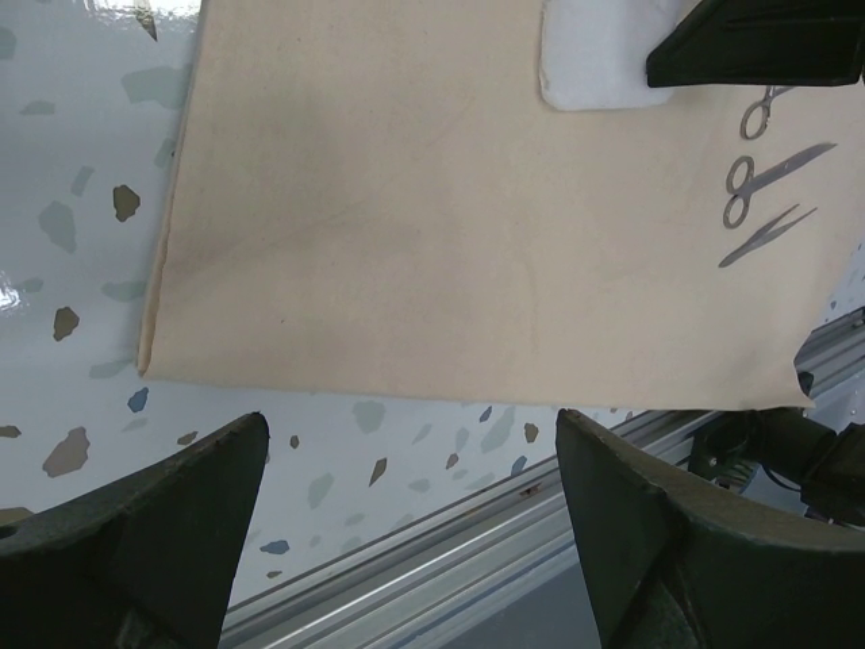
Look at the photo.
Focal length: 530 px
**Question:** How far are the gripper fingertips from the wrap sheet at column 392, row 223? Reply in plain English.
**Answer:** The straight-line distance between the gripper tips and the wrap sheet at column 392, row 223 is 0.116 meters.

